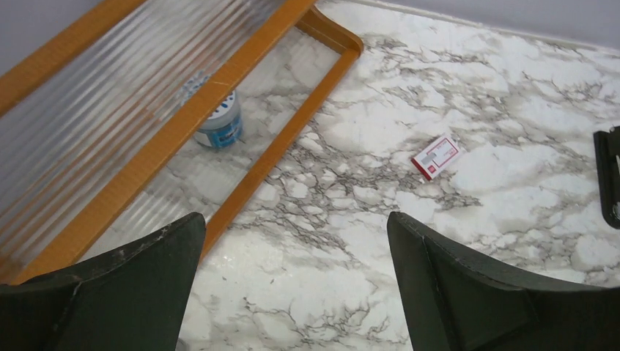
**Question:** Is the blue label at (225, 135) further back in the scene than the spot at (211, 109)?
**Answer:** Yes.

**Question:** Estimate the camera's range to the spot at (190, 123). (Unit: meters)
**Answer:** 0.258 m.

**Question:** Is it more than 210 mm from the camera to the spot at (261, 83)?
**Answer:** Yes.

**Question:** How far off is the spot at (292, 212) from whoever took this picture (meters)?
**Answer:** 0.404 m.

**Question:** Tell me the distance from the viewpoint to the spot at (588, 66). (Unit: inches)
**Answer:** 21.8 in.

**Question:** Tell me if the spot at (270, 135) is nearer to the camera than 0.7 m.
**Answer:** Yes.

